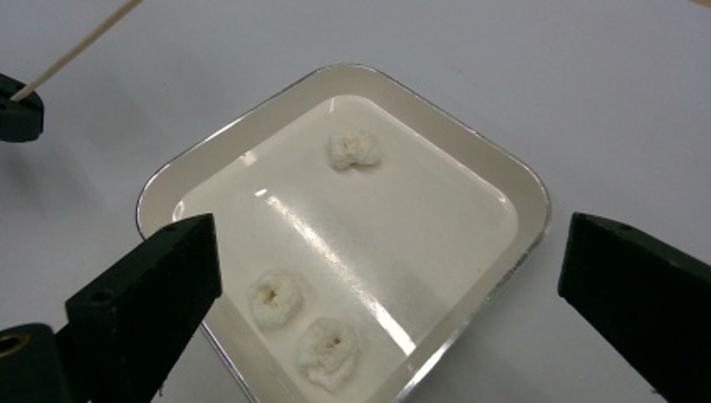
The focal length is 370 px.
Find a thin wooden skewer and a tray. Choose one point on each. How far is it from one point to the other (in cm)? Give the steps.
Thin wooden skewer: pixel (20, 94), depth: about 16.1 cm
Tray: pixel (398, 235), depth: about 17.1 cm
Difference in the image plane: about 18.0 cm
Depth difference = 17.1 - 16.1 = 1.0 cm
Total distance = sqrt(difference in the image plane^2 + depth difference^2) = sqrt(18.0^2 + 1.0^2) = 18.0 cm
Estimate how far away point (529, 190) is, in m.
0.167
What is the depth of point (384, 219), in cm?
17.6
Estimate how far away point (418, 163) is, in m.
0.194
